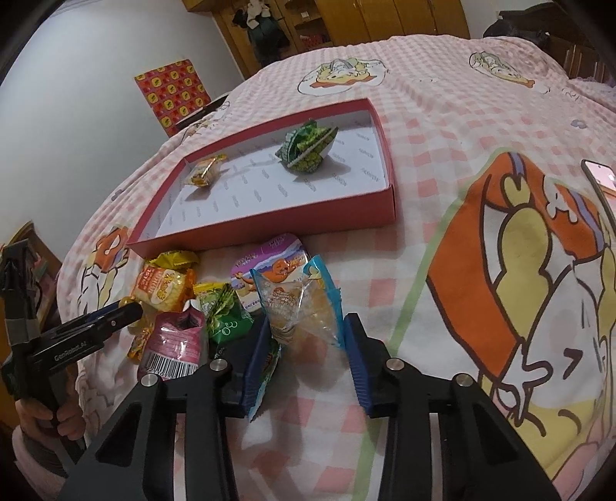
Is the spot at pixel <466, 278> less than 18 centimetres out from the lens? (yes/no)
yes
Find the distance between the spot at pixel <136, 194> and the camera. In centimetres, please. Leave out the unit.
40.8
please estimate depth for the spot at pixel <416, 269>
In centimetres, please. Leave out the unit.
13.0
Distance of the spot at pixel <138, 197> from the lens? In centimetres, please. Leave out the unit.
38.8
